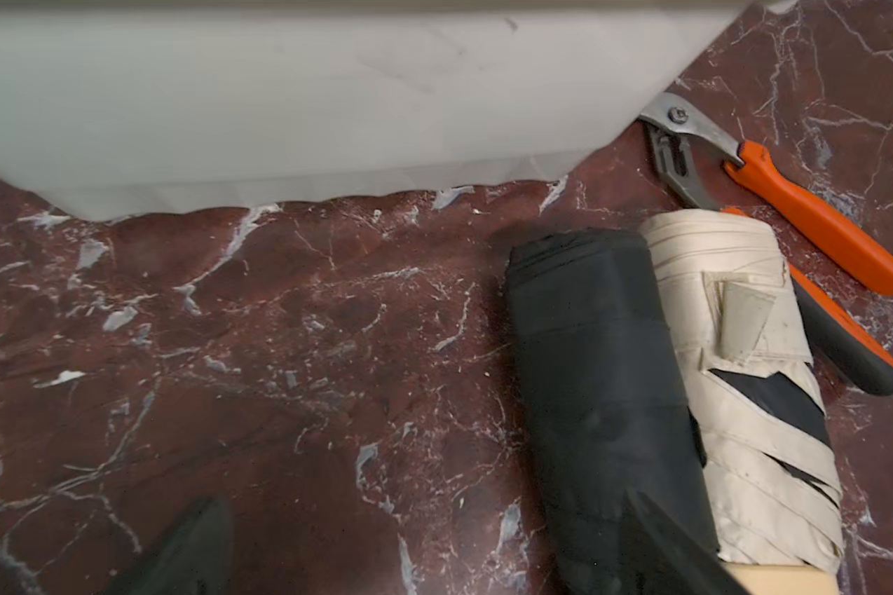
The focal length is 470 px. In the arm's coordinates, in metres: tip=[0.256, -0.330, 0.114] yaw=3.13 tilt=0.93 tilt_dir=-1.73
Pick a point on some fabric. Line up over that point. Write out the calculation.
Fabric: at (772, 483)
Going straight down, the gripper lands at: (367, 499)
Error right in the image ≈ 0.153 m
Error up in the image ≈ 0.005 m
Image right, in the arm's axes = (cos(yaw), sin(yaw)) = (cos(3.13), sin(3.13)) = (-1.000, 0.012)
Image up, in the arm's axes = (-sin(yaw), cos(yaw)) = (-0.012, -1.000)
Move = error right · image right + error up · image up = 0.153 · (-1.000, 0.012) + 0.005 · (-0.012, -1.000) = (-0.153, -0.003) m
Goal = tip + move = (0.256, -0.330) + (-0.153, -0.003) = (0.103, -0.333) m
Distance to move = √((-0.153)² + (-0.003)²) = 0.153 m
Lined up before the move (within 0.02 m)? 0.153 ≥ 0.02, so no
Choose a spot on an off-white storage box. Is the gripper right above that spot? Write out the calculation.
Off-white storage box: at (179, 53)
Going straight down, the gripper lands at: (367, 499)
Error right in the image ≈ -0.061 m
Error up in the image ≈ 0.094 m
Image right, in the arm's axes = (cos(yaw), sin(yaw)) = (cos(3.13), sin(3.13)) = (-1.000, 0.012)
Image up, in the arm's axes = (-sin(yaw), cos(yaw)) = (-0.012, -1.000)
Move = error right · image right + error up · image up = -0.061 · (-1.000, 0.012) + 0.094 · (-0.012, -1.000) = (0.060, -0.095) m
Goal = tip + move = (0.256, -0.330) + (0.060, -0.095) = (0.316, -0.425) m
Distance to move = √(0.060² + (-0.095)²) = 0.112 m
Lined up (within 0.02 m)? 0.112 ≥ 0.02, so no
